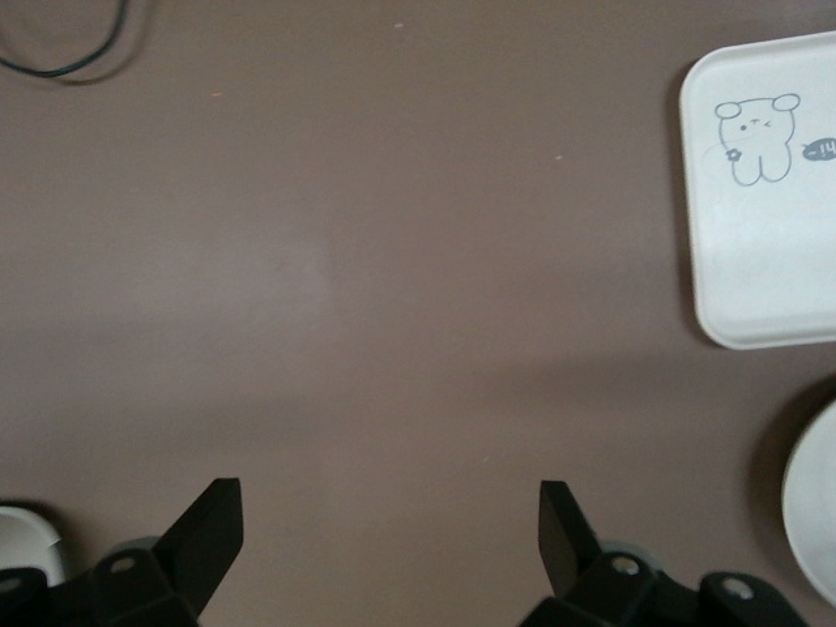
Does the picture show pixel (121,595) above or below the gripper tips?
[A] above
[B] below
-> [B]
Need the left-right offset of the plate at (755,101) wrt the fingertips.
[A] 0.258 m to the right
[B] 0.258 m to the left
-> [A]
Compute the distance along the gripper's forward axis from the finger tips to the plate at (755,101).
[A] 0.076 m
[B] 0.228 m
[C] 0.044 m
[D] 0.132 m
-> [B]
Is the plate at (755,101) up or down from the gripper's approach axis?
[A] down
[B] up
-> [B]
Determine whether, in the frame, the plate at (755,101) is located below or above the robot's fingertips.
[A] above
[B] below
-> [A]
